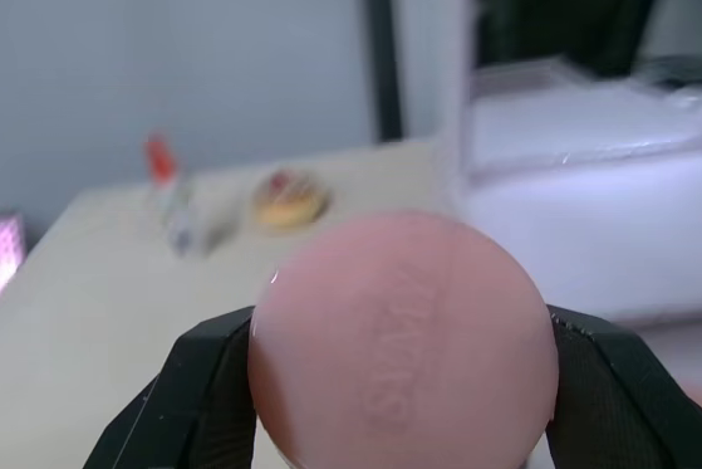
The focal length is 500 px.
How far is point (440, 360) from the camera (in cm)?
8.5
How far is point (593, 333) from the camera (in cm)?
8.0
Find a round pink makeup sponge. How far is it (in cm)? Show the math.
Position in the image: (403, 358)
Endpoints: (279, 449), (528, 278)
Size in pixels = √((528 − 279)² + (449 − 278)²) = 302 px
Real size ≈ 5.5 cm
Distance from the camera = focal length × real size ÷ size in pixels = 500 × 5.5 ÷ 302 = 9.1 cm
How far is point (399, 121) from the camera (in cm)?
79.3
